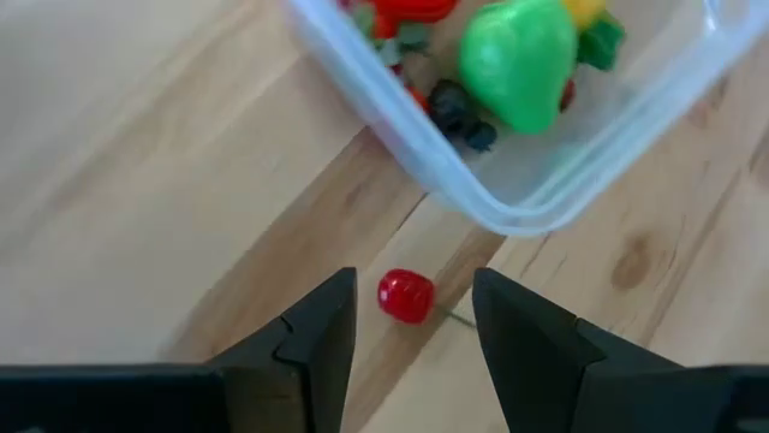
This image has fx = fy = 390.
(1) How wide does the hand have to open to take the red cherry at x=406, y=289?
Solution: ~2.4cm
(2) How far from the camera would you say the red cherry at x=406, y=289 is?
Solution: ~16.1cm
